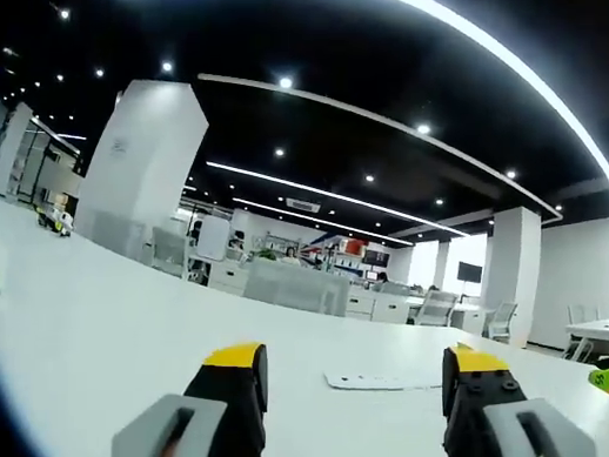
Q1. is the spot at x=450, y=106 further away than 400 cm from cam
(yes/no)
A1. no

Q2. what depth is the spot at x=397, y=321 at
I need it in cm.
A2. 219.4 cm

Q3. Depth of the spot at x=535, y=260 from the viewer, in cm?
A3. 279.9 cm

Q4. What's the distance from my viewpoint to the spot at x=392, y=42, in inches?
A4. 67.0 in

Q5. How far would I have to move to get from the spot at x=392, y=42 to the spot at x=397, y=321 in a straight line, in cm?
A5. 270.0 cm

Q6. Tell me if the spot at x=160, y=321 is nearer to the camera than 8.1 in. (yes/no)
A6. no

